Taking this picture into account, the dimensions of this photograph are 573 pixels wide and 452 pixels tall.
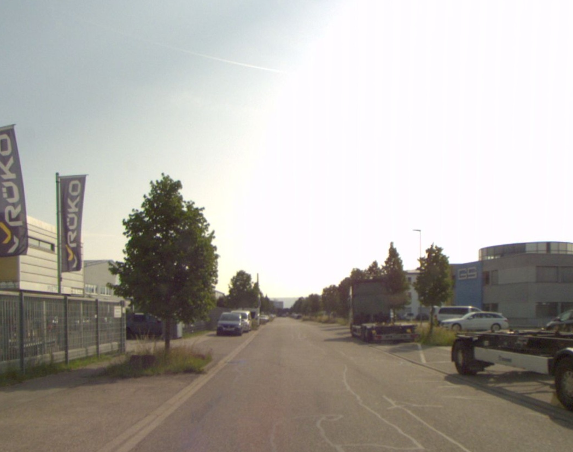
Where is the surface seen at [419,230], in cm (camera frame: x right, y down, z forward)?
(1049, 62, 4111)

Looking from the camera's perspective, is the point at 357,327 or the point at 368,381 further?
the point at 357,327

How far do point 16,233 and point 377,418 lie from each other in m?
9.34

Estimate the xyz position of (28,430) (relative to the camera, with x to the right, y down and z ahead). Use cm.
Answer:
(-377, 295, 665)

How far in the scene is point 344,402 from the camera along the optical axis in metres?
9.29

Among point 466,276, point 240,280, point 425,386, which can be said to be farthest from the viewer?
point 466,276

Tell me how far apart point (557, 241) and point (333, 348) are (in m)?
40.8

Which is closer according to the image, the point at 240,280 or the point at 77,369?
the point at 77,369

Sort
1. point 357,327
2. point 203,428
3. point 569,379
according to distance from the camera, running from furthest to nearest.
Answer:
1. point 357,327
2. point 569,379
3. point 203,428

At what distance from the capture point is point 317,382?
39.6ft

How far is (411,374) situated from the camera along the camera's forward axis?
45.8ft

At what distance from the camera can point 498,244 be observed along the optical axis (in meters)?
56.8

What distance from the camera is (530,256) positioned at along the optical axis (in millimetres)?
46995

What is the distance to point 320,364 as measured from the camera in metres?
16.0

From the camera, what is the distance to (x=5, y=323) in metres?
11.2

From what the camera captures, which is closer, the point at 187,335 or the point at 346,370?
the point at 346,370

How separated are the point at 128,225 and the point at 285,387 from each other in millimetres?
6867

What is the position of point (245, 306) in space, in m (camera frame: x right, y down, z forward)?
(-4.06, 7.71, 46.50)

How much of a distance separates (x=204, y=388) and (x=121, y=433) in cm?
483

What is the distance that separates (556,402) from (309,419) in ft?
13.9

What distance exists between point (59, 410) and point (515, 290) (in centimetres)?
4760

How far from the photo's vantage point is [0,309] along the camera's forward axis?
11.1 m

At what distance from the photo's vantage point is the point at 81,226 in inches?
604
